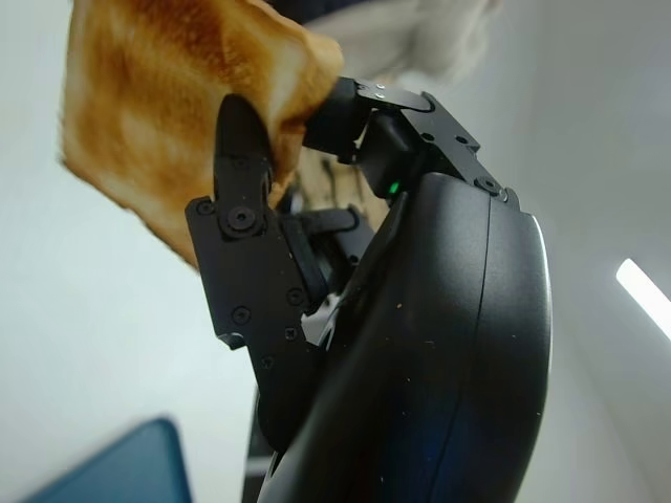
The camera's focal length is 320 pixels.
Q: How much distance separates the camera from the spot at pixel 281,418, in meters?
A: 0.065m
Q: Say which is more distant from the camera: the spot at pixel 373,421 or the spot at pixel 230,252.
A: the spot at pixel 230,252
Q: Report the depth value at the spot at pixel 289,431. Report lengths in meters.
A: 0.064m
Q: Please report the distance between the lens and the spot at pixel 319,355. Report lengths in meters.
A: 0.069m
